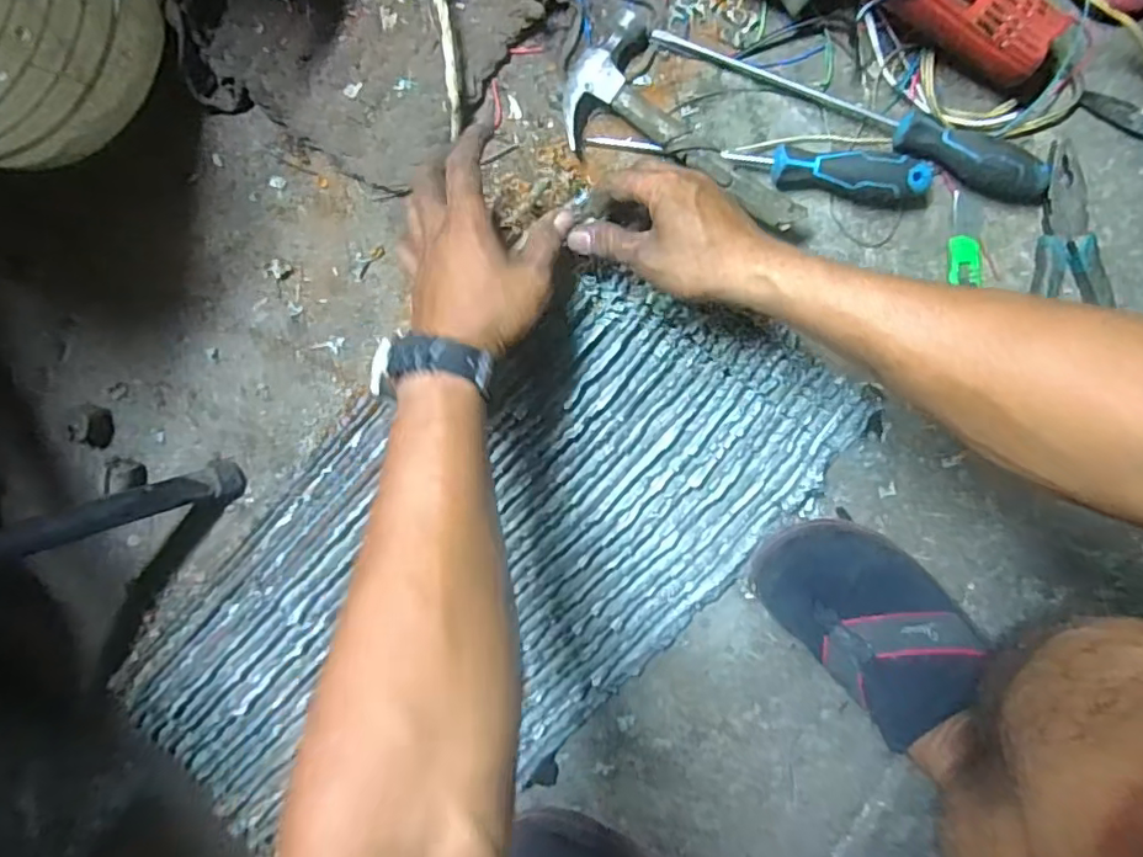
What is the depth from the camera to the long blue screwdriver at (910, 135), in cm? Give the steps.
Edge pixels: (652, 43), (1052, 177)
True size across the view ≈ 31.4 cm
Size in pixels = √((1052 - 652)² + (177 - 43)²) = 422 px
Focal length ≈ 690 px
Depth = focal length × true size / size in pixels = 690 × 31.4 / 422 = 51.3 cm
